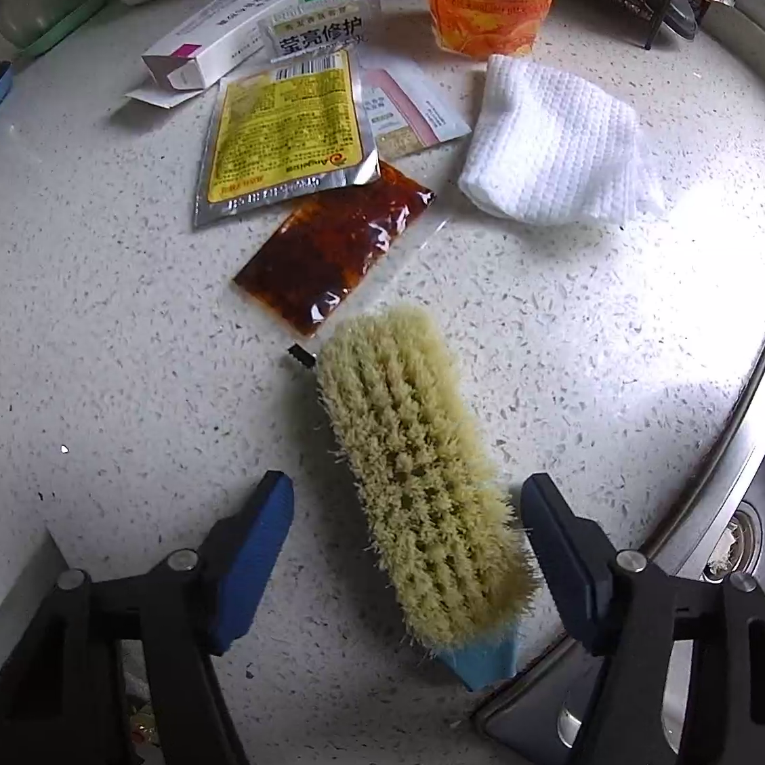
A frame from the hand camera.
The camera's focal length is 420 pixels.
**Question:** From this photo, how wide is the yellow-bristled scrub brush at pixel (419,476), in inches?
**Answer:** Maybe 1.3 in.

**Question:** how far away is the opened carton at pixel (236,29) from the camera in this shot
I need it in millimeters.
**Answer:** Estimated at 142 mm.

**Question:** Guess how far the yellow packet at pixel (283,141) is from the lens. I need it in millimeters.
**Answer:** 142 mm or so.

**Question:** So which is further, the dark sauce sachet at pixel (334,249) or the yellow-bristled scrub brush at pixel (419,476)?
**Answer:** the dark sauce sachet

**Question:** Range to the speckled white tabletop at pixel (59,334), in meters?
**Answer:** Estimated at 0.133 m.

